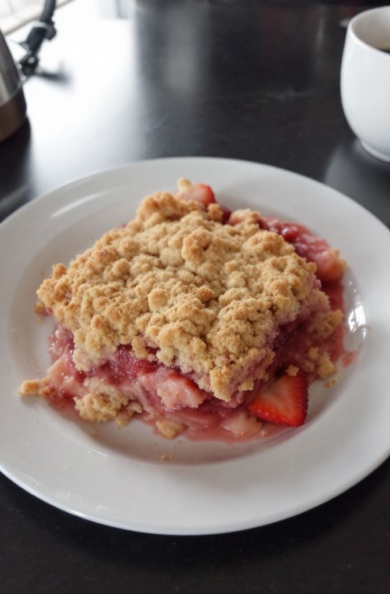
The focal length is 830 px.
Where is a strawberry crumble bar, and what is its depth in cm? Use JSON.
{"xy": [192, 319], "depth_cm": 38.6}
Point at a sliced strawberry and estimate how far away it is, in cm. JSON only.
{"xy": [283, 401], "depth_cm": 39.4}
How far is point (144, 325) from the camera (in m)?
0.39
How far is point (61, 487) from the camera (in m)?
0.35
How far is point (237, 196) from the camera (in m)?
0.49
